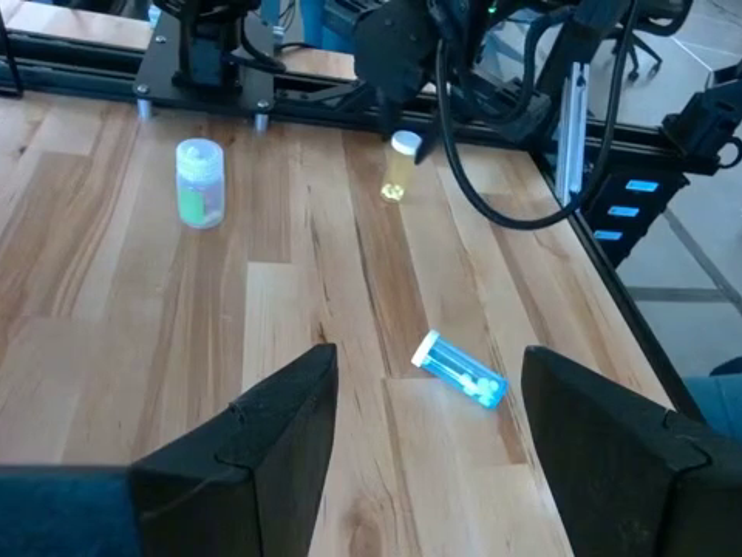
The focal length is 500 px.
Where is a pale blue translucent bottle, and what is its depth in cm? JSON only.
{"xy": [441, 358], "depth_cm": 33.2}
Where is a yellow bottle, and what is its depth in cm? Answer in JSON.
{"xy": [407, 140], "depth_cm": 42.6}
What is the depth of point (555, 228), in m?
0.494
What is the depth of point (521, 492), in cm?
29.9
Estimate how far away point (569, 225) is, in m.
0.505
